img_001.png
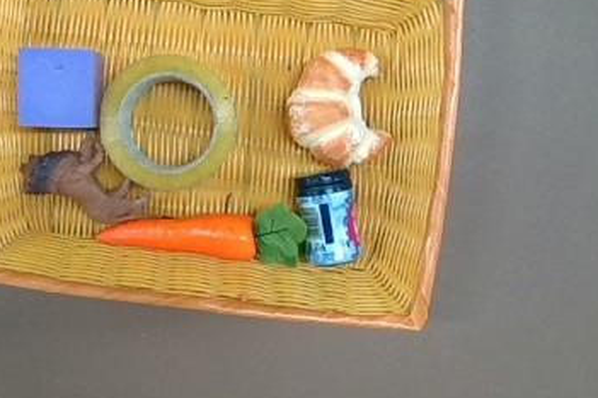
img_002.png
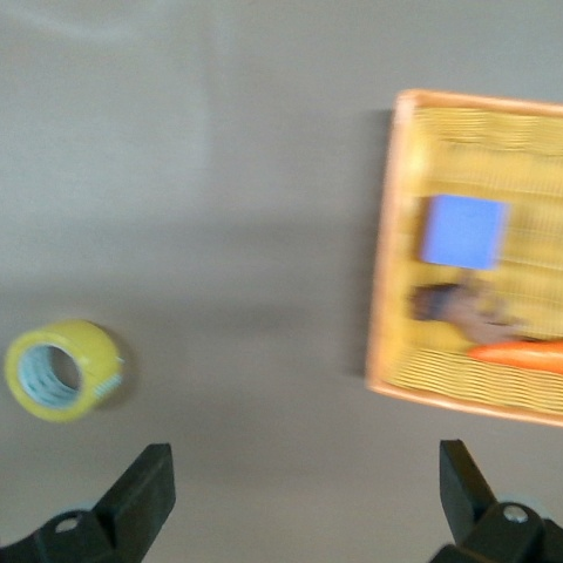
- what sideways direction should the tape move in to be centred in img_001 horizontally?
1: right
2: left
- 1
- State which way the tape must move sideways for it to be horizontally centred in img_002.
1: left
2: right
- 2
